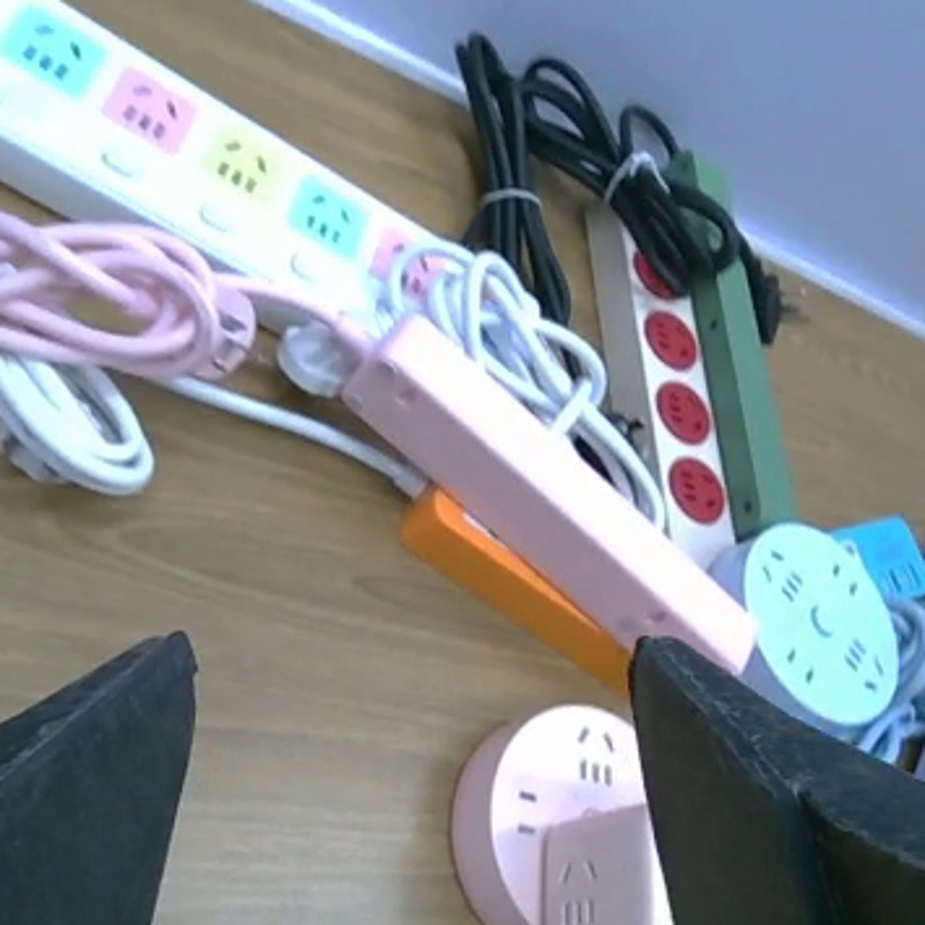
1. Compared with the orange strip located at (512,587), which side edge of the frame is the long white strip located at (136,115) farther from, right or left?
right
2. In standard image pixel coordinates, would the check x(the pink strip located at (538,491)) > x(the long white strip located at (136,115)) pass?
yes
3. Calling sorted(objects, key=lambda o: o.y) on pixel coordinates with y pointing down, which is first, the orange strip located at (512,587) or the round pink socket?
the orange strip
